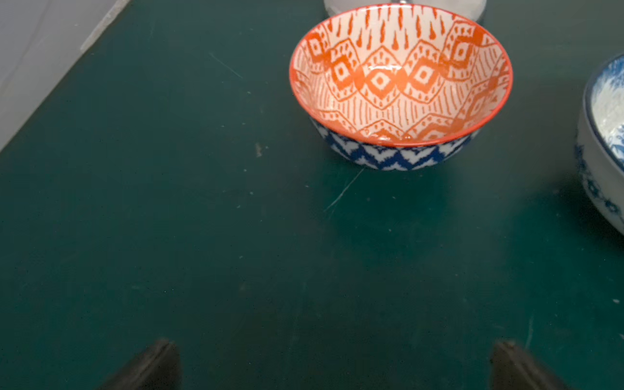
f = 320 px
How far away does the spot at (x=314, y=91) sit from the point where this was shot?
Maybe 20.1 centimeters.
How far are the spot at (x=518, y=259) and the spot at (x=255, y=266) from each other?
Straight line: 13.5 centimeters.
Check which of the spot at (x=502, y=332) and the spot at (x=255, y=266) is farther from the camera.
I'd go with the spot at (x=255, y=266).
